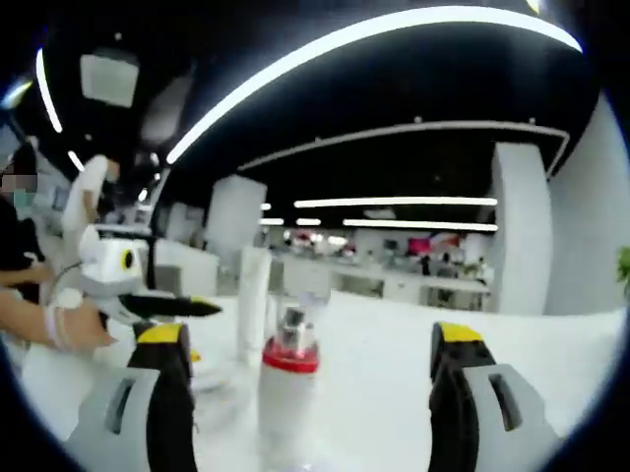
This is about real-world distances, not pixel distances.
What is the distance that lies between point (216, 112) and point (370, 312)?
8.415 feet

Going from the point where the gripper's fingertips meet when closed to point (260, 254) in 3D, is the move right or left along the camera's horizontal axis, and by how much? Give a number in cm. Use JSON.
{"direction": "left", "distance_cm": 8.8}

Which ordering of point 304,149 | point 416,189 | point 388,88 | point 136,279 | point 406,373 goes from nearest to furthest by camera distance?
point 136,279
point 406,373
point 388,88
point 304,149
point 416,189

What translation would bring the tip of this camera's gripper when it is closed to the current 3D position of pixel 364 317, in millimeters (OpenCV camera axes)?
(160, 212, 504)

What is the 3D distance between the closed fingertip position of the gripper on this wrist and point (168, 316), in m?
0.213

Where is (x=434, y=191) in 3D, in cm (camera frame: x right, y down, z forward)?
(267.5, -96.7, 394.3)

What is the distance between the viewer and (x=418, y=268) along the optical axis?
387.7 centimetres

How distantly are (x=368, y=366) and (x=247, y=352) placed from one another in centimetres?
20.9

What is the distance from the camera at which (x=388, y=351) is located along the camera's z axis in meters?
0.369

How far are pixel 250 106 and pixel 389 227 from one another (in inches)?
163.43

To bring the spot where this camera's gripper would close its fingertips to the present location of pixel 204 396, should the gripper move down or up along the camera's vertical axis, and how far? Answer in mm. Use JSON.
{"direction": "down", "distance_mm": 138}

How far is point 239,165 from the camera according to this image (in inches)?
176.48

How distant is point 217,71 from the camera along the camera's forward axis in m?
1.698

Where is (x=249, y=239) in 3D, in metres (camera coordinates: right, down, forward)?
(-1.452, 0.093, 4.717)

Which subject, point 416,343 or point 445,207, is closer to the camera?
point 416,343

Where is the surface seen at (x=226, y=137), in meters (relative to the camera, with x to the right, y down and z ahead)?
(-1.617, -1.869, 3.429)

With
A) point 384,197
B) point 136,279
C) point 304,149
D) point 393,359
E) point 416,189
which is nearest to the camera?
point 136,279

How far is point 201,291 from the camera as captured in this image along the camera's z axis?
1.801 metres

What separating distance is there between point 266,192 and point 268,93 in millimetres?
3022

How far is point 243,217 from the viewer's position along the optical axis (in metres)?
4.713

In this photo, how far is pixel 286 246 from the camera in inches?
206.60

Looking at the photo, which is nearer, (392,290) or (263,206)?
(392,290)

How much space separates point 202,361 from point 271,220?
515.4cm

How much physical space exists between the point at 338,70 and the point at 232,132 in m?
2.261

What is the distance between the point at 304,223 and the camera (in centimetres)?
527.6

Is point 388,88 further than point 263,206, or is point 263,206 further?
point 263,206

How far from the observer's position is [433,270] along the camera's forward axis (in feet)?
11.987
